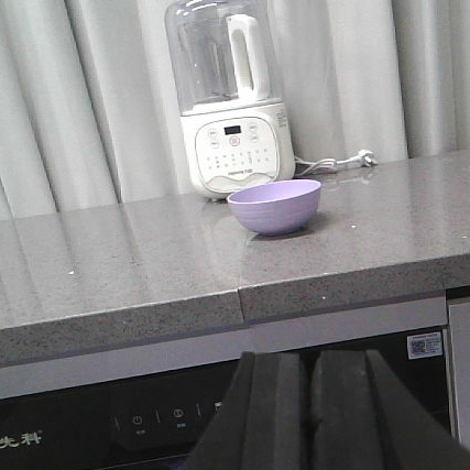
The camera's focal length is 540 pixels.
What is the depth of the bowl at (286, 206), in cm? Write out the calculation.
Real size ≈ 11.6 cm
Endpoints: (233, 214), (318, 202)
Size in pixels = √((318 − 233)² + (214 − 202)²) = 86 px
Distance from the camera = focal length × real size ÷ size in pixels = 540 × 11.6 ÷ 86 = 72.8 cm
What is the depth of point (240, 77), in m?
1.01
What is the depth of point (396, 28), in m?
1.14
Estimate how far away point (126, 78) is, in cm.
113.0
